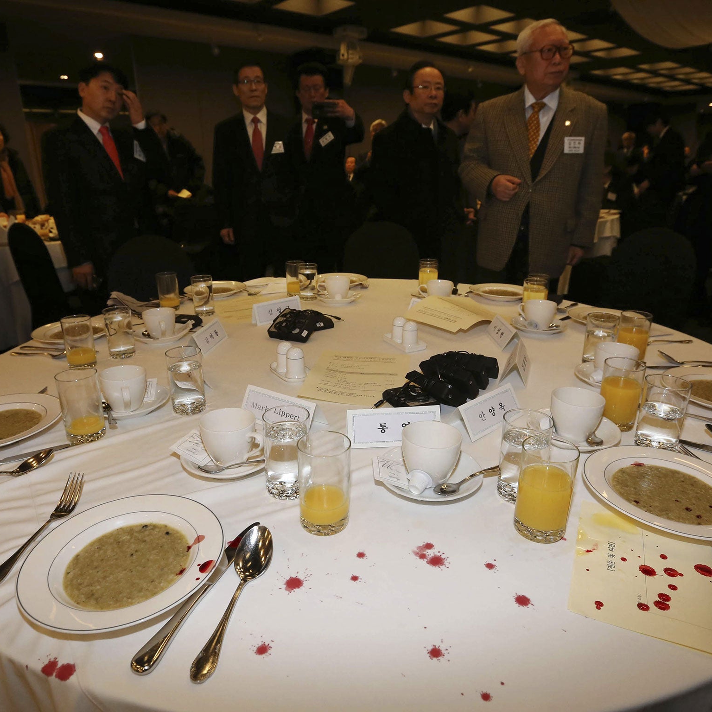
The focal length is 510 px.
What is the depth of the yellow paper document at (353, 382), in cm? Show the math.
Endpoints: (306, 377), (404, 380)
Actual span ≈ 25.3 cm
Span in pixels = √((404 - 306)² + (380 - 377)²) = 98 px
Distance from the camera = focal length · actual span / span in pixels = 510 · 25.3 / 98 = 131.7 cm
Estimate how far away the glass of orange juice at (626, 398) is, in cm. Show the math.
Endpoints: (632, 359), (621, 430)
Actual span ≈ 16.0 cm
Span in pixels = √((632 - 621)² + (430 - 359)²) = 72 px
Distance from the camera = focal length · actual span / span in pixels = 510 · 16.0 / 72 = 113.3 cm
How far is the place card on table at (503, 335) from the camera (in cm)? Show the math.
Endpoints: (490, 323), (510, 342)
Actual span ≈ 8.6 cm
Span in pixels = √((510 - 490)² + (342 - 323)²) = 28 px
Distance from the camera = focal length · actual span / span in pixels = 510 · 8.6 / 28 = 156.6 cm
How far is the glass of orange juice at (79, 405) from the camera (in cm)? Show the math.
Endpoints: (74, 367), (88, 442)
Actual span ≈ 15.7 cm
Span in pixels = √((88 - 74)² + (442 - 367)²) = 76 px
Distance from the camera = focal length · actual span / span in pixels = 510 · 15.7 / 76 = 105.4 cm
